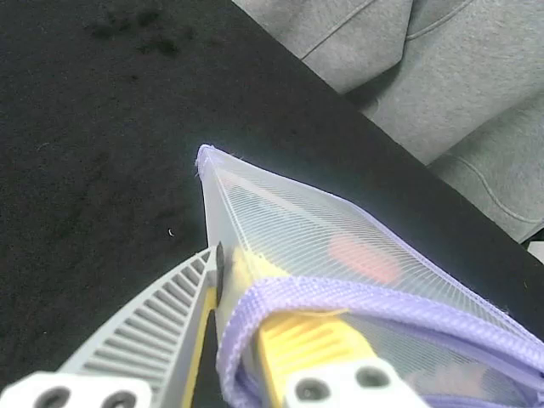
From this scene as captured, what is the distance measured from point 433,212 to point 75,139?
342 mm

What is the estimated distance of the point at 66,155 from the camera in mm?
317

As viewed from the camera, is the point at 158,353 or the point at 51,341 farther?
the point at 51,341

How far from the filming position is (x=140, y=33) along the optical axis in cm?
39.3

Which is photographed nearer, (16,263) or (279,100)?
(16,263)

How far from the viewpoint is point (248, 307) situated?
0.315 ft

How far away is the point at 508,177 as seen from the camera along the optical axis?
0.591 metres

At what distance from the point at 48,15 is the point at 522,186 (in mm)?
656

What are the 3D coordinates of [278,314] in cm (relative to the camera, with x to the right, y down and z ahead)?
(0.4, 2.8, 9.5)

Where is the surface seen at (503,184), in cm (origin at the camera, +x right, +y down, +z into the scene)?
(37.4, -2.3, 60.2)

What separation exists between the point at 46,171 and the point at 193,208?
11.8cm

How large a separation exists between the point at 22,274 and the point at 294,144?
0.252 m

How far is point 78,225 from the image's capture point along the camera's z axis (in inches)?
11.63

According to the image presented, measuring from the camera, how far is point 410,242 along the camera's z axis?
0.371 meters

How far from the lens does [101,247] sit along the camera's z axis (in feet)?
0.960

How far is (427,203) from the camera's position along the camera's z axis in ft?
1.296

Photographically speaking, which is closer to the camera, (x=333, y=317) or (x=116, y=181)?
(x=333, y=317)

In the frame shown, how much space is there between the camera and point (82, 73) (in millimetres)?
355

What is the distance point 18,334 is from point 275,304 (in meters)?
0.240

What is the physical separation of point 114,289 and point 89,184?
88 millimetres

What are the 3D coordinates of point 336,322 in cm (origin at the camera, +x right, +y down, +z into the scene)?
(1.8, 3.0, 9.4)

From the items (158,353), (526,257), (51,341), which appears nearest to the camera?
(158,353)

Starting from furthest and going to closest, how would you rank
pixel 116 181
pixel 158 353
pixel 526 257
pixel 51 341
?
pixel 526 257 → pixel 116 181 → pixel 51 341 → pixel 158 353
